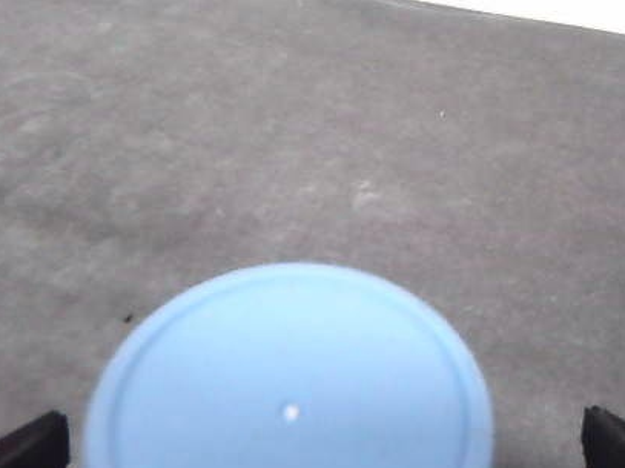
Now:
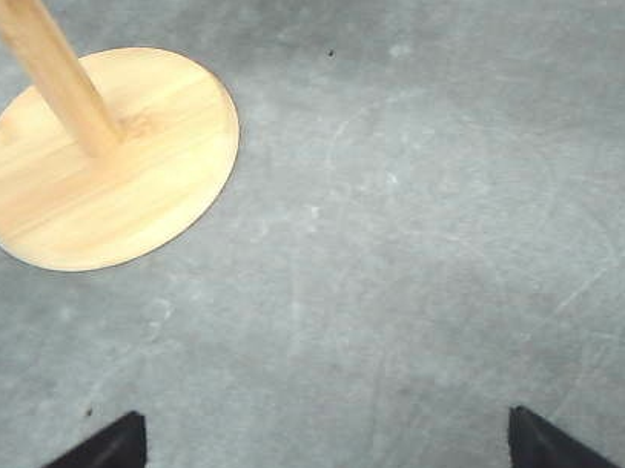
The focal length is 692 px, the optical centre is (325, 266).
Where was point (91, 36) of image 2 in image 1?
out of view
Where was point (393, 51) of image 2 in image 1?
hidden
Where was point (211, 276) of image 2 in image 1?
out of view
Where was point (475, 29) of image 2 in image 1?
hidden
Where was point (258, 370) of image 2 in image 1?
out of view
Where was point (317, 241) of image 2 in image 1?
out of view
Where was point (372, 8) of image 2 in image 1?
[210, 255]
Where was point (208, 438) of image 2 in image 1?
out of view
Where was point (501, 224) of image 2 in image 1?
out of view
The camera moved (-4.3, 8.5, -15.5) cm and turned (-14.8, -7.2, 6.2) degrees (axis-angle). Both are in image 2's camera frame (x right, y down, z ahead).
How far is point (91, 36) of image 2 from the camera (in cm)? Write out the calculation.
Same point in image 1: out of view, so can't triangulate
Depth ≈ 45.1 cm
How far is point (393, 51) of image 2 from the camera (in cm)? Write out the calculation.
Same point in image 1: hidden, so can't triangulate
Depth ≈ 40.0 cm
